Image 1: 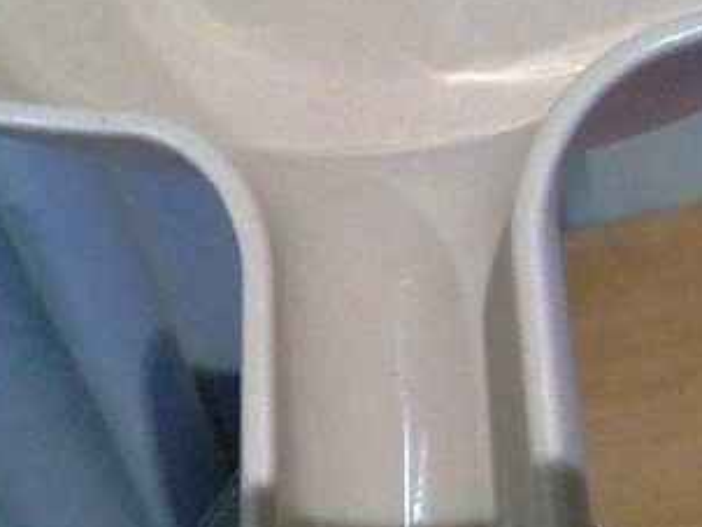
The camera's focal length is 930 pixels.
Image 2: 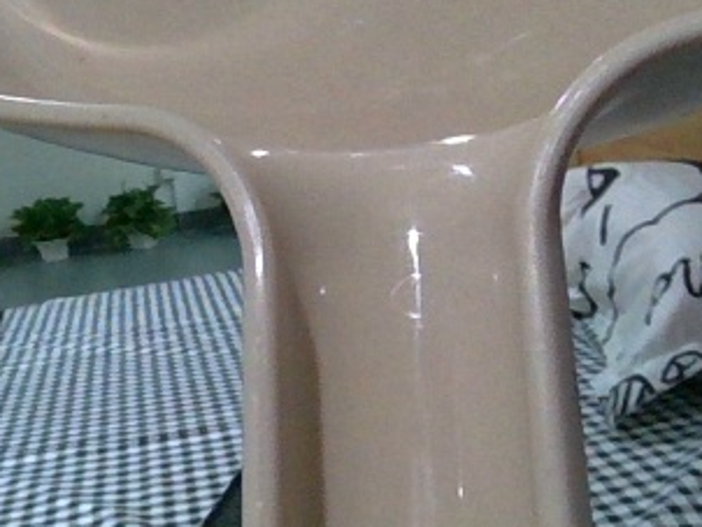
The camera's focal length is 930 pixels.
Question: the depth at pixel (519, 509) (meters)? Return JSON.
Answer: {"answer_m": 0.080}

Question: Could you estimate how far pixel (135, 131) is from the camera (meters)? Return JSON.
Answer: {"answer_m": 0.093}

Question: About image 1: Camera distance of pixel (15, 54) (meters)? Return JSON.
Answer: {"answer_m": 0.178}

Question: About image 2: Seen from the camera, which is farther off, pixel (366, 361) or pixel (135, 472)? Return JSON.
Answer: {"answer": "pixel (135, 472)"}

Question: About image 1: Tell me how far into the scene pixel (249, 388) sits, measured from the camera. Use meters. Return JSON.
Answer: {"answer_m": 0.081}

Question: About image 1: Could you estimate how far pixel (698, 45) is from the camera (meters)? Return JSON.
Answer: {"answer_m": 0.079}

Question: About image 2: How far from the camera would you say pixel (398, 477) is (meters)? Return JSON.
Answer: {"answer_m": 0.085}

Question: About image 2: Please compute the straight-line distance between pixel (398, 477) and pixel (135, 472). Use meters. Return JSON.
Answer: {"answer_m": 0.839}

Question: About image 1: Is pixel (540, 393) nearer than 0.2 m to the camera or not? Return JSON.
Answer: {"answer": true}

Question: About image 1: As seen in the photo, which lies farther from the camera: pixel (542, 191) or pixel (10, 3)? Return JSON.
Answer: {"answer": "pixel (10, 3)"}

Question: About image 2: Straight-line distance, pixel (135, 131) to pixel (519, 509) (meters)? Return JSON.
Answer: {"answer_m": 0.052}

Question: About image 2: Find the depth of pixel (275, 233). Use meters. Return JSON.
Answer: {"answer_m": 0.090}

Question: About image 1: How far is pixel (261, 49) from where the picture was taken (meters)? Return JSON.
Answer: {"answer_m": 0.176}

